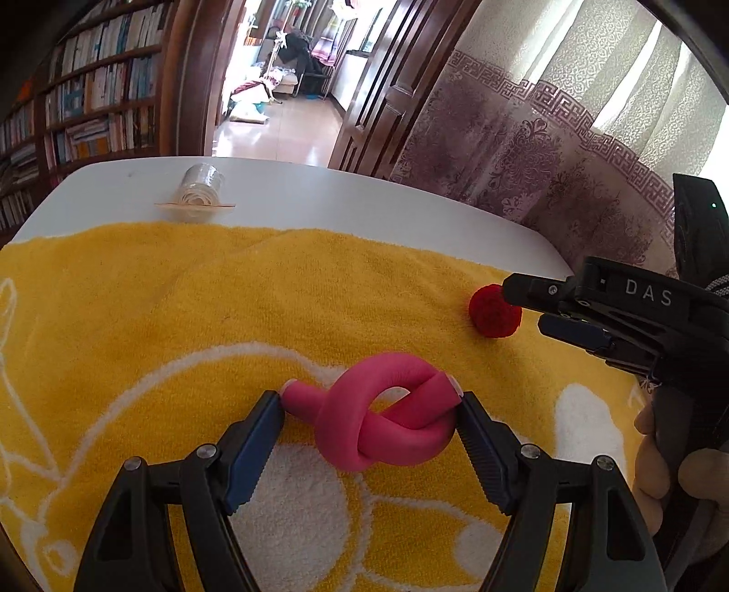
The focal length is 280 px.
From the camera's point of view, is pixel column 200, row 369 more than 0.3 m away? True or false?
false
How far back is pixel column 366, row 353 relative to pixel column 139, row 389, as seen by the camera?
0.059 m
depth from camera for pixel column 260, row 338
0.136 m
